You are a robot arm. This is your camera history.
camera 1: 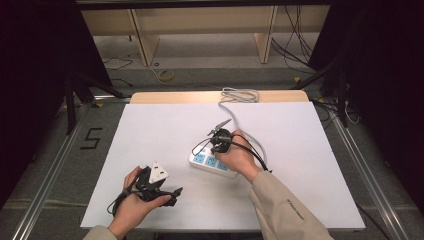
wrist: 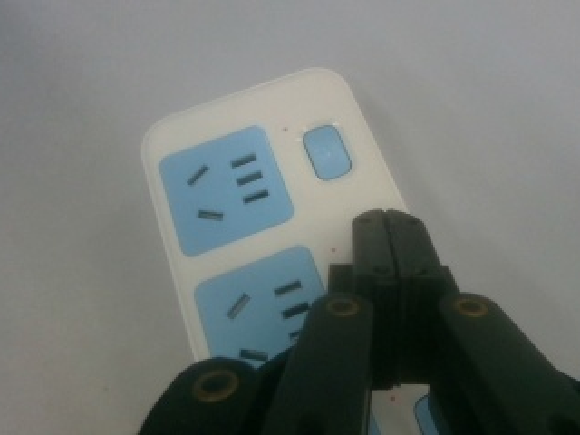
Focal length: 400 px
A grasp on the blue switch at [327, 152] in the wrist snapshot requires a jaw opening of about 1.1 centimetres.
